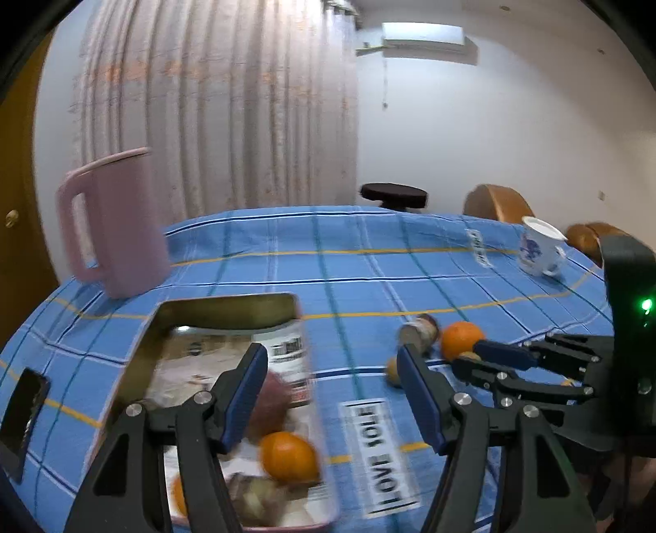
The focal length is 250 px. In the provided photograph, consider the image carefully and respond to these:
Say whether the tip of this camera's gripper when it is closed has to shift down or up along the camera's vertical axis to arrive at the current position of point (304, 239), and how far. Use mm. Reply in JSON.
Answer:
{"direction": "up", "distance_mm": 107}

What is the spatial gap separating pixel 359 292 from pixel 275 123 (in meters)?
1.39

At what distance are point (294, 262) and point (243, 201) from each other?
1.11 meters

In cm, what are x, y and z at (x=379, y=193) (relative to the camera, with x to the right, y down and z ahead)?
(41.7, -75.2, 200.5)

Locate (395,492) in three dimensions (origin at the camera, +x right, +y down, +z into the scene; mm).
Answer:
(42, 136, 117)

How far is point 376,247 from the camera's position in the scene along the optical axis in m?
0.42

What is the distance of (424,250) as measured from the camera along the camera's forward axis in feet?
1.39

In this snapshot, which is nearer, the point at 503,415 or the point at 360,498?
the point at 503,415

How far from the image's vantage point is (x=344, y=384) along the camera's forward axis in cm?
20.0

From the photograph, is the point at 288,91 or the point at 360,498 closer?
the point at 360,498

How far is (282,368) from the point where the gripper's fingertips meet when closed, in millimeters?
98

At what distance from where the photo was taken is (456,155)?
2059 millimetres

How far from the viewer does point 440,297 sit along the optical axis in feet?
1.04

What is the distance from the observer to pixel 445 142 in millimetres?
2039

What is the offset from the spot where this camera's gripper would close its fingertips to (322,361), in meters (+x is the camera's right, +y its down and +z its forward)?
(-0.007, 0.037, 0.093)

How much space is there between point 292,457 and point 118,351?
0.775ft

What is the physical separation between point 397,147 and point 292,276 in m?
2.47

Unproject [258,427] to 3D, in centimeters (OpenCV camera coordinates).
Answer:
(-4.5, 9.0, 13.4)

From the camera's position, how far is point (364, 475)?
0.427 ft

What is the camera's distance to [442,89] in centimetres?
175.4

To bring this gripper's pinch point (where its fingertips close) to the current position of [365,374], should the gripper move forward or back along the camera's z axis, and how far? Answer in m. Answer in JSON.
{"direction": "forward", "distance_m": 0.079}

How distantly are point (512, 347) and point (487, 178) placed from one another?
8.519 feet

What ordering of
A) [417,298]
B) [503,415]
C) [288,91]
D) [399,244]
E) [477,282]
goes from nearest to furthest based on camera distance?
1. [503,415]
2. [417,298]
3. [477,282]
4. [399,244]
5. [288,91]

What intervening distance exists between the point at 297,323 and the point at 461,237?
0.36m

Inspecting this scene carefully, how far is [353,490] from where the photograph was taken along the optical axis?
0.12 m

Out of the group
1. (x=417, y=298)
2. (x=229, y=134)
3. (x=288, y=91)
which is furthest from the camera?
(x=288, y=91)

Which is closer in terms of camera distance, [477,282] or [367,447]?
[367,447]
